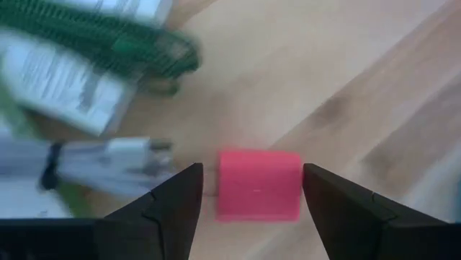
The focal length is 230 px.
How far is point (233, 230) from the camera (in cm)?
13.5
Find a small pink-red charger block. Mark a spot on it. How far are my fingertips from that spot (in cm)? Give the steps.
Where the fingertips would meet: at (254, 171), depth ≈ 10.9 cm
Small pink-red charger block: at (260, 173), depth ≈ 10.6 cm
Ahead = object depth - fingertip depth = 10.6 - 10.9 = -0.3 cm
Right of the fingertips ≈ 0.3 cm
Down from the fingertips ≈ 0.0 cm
Total distance = √(ahead² + right² + down²) = √((-0.3)² + 0.3² + 0.0²) = 0.4 cm
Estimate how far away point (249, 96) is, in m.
0.14
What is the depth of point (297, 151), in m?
0.14
